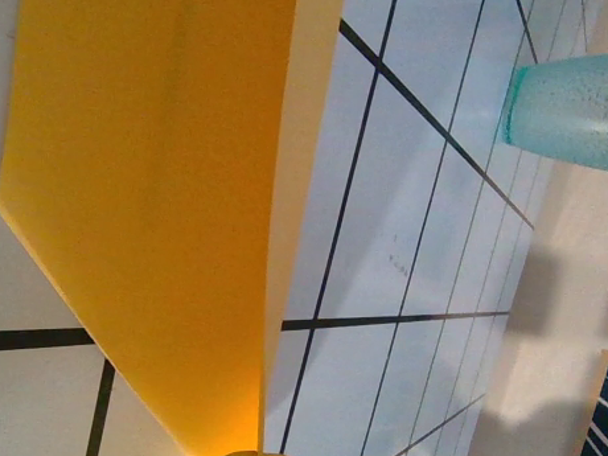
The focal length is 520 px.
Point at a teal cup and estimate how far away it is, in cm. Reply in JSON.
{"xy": [591, 107], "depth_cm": 31.7}
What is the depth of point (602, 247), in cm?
61.4
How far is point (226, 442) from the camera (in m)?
0.15
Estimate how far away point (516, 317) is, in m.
0.66
